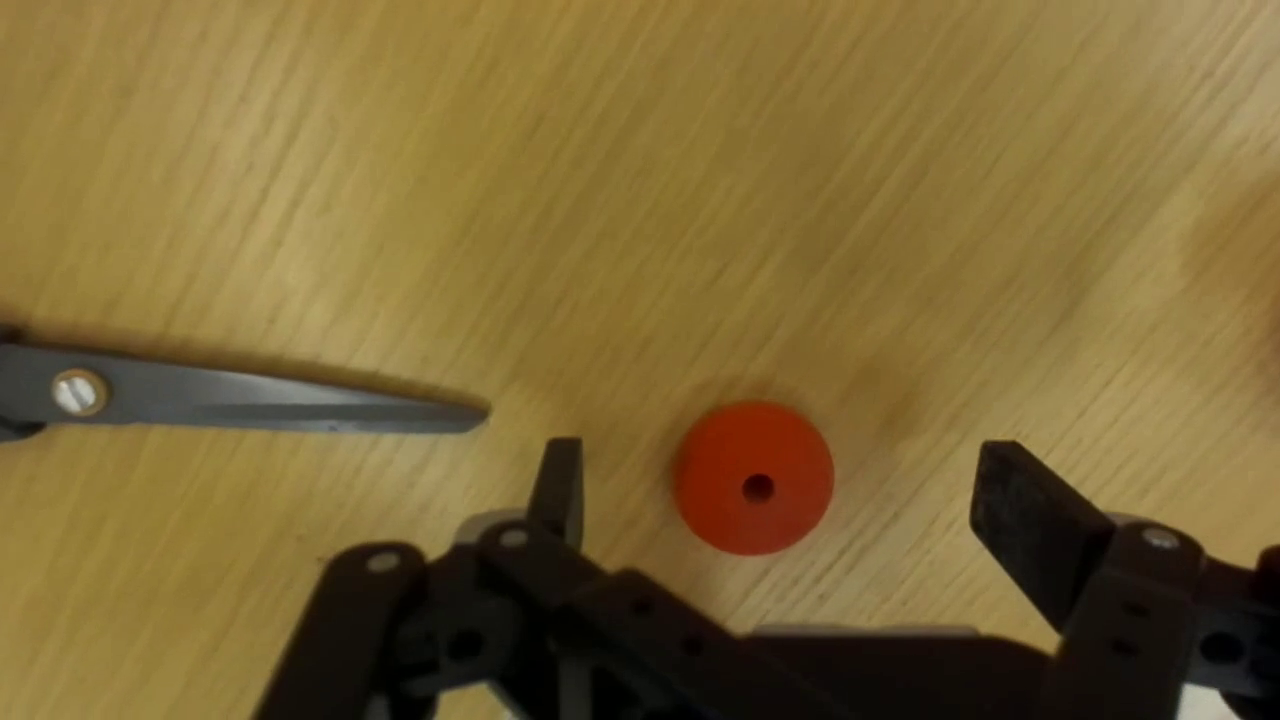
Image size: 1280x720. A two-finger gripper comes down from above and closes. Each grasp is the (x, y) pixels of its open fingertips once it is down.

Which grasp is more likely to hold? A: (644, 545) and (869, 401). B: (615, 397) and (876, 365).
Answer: A

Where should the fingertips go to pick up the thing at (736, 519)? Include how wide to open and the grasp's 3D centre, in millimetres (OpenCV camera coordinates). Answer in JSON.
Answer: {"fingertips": [[634, 517], [865, 422]], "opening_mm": 59, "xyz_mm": [25, 25, 174]}

